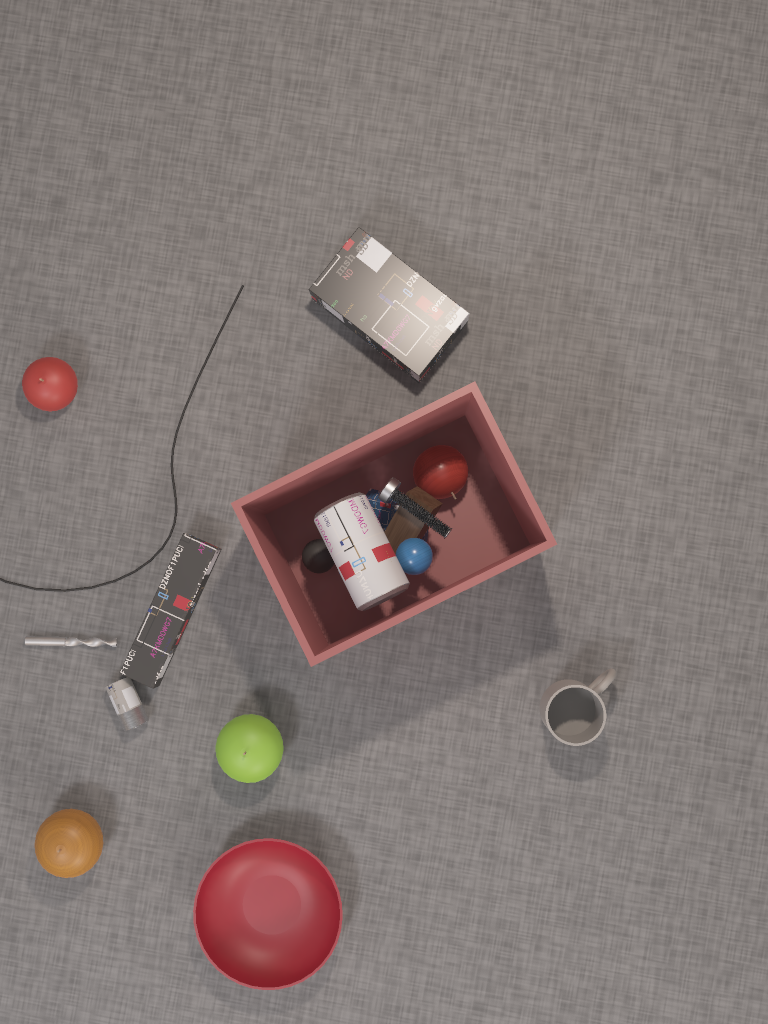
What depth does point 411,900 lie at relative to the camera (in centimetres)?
162.2

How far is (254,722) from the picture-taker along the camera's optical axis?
1.578m

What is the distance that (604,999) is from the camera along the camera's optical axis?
63.36 inches

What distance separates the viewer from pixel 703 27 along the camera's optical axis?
1661 mm

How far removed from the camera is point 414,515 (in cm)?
149.4

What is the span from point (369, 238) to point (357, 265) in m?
0.036

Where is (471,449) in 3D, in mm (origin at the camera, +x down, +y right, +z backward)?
(-79, 110, -1642)

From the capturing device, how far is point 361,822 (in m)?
1.628

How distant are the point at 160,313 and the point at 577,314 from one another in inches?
20.92

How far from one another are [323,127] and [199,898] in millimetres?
980

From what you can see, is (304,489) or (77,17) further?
(77,17)

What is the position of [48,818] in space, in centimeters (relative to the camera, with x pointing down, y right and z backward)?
(37.5, -41.0, -159.0)

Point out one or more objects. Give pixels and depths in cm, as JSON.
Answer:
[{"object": "ball", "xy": [317, 556], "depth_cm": 159.9}, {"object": "mug", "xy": [575, 709], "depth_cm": 162.2}]

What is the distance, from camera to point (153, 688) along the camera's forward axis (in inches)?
63.17

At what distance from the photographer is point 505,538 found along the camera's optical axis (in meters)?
1.636

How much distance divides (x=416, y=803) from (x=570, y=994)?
30.1 centimetres
